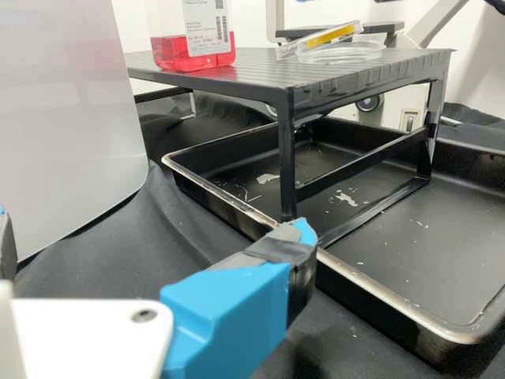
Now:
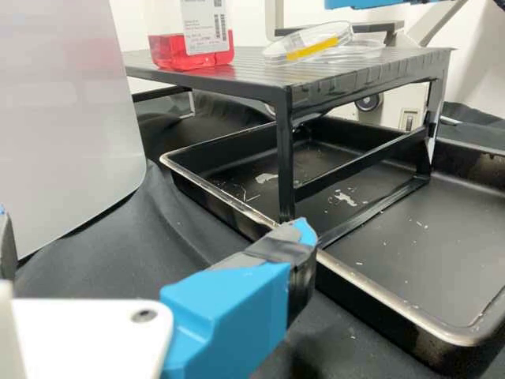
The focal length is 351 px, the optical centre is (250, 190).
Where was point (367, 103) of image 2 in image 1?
[367, 104]
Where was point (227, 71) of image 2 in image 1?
[228, 72]
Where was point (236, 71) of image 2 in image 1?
[237, 72]
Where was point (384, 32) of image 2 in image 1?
[384, 33]
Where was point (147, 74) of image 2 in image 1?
[149, 75]
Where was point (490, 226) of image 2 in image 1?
[490, 225]
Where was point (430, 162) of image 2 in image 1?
[430, 162]
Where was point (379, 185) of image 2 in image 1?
[380, 186]
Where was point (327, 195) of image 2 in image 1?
[328, 195]
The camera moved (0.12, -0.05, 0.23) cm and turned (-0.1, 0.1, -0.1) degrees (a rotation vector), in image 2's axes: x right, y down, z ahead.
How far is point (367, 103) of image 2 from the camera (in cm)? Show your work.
Same point in image 1: (367, 104)
Lens distortion: small
With the camera's turn undone = (367, 104) rotated by (0.1, -0.1, 0.1) degrees = (367, 104)
Parallax in y = 104 − 103 = 1 px, too small to triangulate
Depth ≈ 56.6 cm
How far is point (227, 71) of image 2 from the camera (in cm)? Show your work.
Same point in image 1: (228, 72)
Lens distortion: small
With the camera's turn undone = (228, 72) rotated by (0.1, -0.1, 0.1) degrees = (228, 71)
Parallax in x = 228 − 227 = 1 px, too small to triangulate
Depth ≈ 33.6 cm
